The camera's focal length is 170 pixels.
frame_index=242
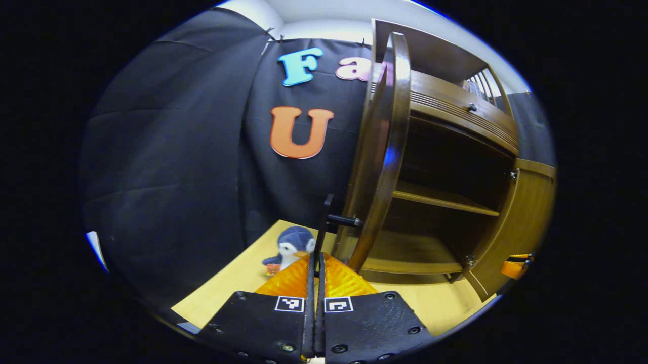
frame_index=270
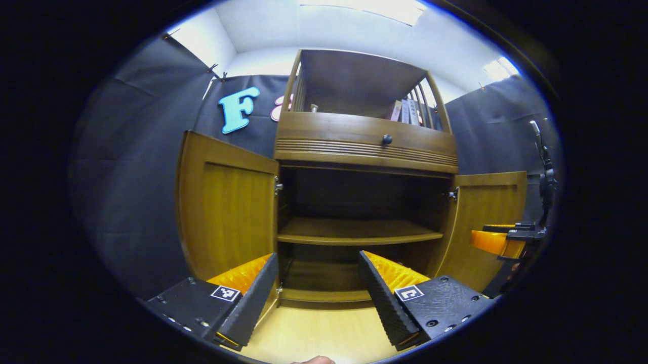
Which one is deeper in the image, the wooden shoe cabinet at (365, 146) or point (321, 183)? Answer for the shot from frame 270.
point (321, 183)
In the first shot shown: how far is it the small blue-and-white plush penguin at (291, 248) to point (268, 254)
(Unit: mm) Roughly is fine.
239
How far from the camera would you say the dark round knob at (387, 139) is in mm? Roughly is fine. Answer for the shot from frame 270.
367
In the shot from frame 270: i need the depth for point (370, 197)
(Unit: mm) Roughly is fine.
716
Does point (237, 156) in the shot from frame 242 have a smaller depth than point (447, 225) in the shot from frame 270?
no
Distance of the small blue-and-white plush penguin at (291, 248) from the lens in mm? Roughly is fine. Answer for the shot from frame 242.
351
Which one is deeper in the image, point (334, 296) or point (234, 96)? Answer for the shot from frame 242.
point (234, 96)
